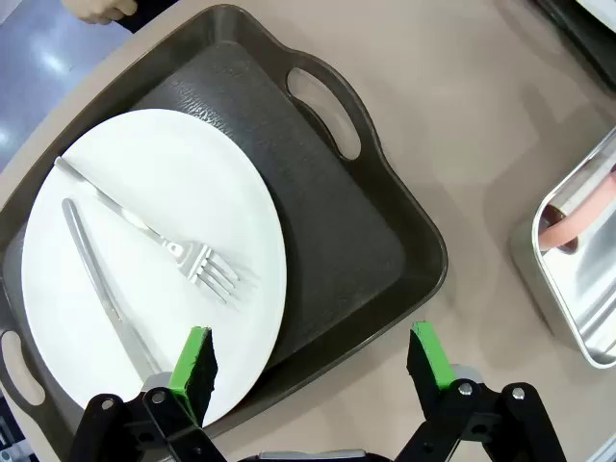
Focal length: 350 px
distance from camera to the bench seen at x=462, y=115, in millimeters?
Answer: 239 millimeters
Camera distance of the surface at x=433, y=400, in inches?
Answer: 3.9 inches
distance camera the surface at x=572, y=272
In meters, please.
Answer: 0.214 meters
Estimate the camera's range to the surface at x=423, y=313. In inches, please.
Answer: 9.0 inches
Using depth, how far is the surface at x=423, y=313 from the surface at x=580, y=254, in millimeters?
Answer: 141 millimeters
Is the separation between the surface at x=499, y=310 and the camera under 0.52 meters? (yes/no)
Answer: Yes
